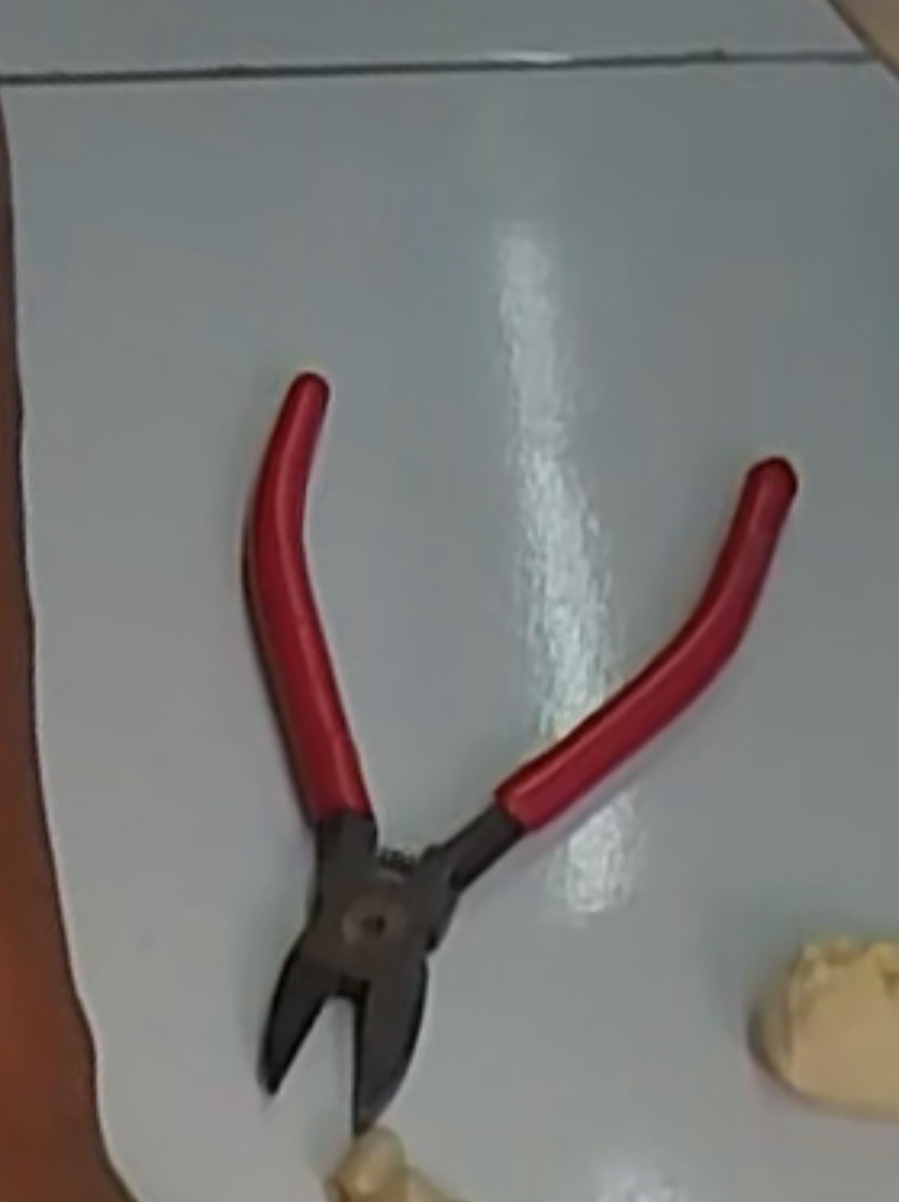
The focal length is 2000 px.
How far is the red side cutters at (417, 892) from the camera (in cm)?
30.9
